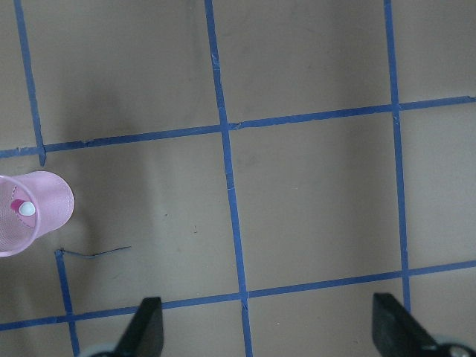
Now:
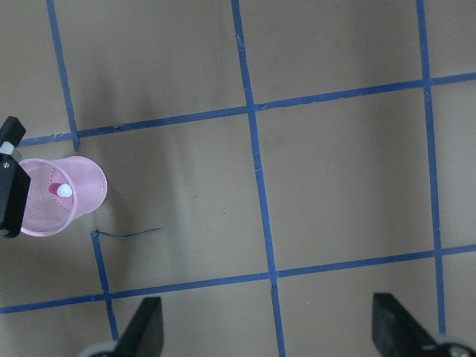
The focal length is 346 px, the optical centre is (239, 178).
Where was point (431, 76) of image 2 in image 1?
[400, 102]
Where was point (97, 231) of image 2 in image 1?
[61, 250]
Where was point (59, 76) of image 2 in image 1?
[27, 88]
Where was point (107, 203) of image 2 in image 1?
[73, 221]
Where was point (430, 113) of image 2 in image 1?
[398, 137]
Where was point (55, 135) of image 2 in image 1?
[20, 149]
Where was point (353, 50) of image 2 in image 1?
[325, 73]
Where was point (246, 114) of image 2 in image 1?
[220, 133]
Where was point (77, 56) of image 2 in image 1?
[46, 69]
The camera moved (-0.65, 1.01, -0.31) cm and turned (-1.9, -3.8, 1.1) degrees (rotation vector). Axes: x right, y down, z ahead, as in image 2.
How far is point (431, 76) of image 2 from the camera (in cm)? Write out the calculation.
Match in image 1: (400, 102)
Lens distortion: small
Without the rotation = (400, 102) rotated by (1.9, 3.8, -1.1) degrees = (429, 84)
Parallax in y = 84 - 76 = 8 px, too small to triangulate
Depth by eye ≈ 45.8 cm
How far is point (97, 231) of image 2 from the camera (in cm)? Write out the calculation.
Match in image 1: (61, 250)
Lens distortion: small
Without the rotation = (61, 250) rotated by (1.9, 3.8, -1.1) degrees = (91, 239)
Parallax in y = 239 - 231 = 8 px, too small to triangulate
Depth by eye ≈ 49.5 cm
